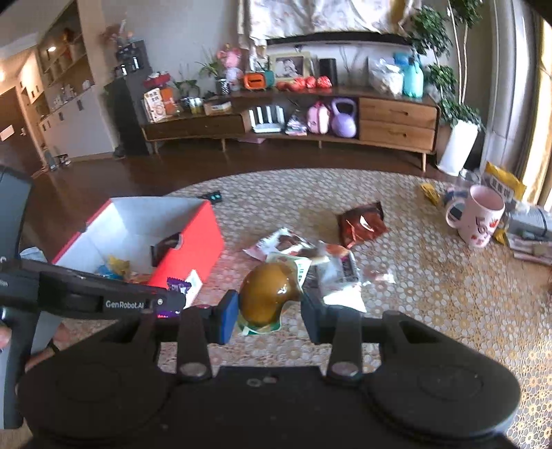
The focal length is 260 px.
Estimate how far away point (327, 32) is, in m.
1.31
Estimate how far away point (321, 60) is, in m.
1.48
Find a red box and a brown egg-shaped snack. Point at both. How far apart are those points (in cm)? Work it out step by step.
Red box: at (125, 226), depth ≈ 55.1 cm
Brown egg-shaped snack: at (269, 286), depth ≈ 13.5 cm
Difference in the image plane ≈ 35.2 cm
Depth difference = 55.1 − 13.5 = 41.6 cm
Straight-line distance = √(difference in the image plane² + depth difference²) = √(35.2² + 41.6²) = 54.5 cm
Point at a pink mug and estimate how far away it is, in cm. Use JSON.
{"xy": [480, 214], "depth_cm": 34.1}
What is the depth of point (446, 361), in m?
0.05
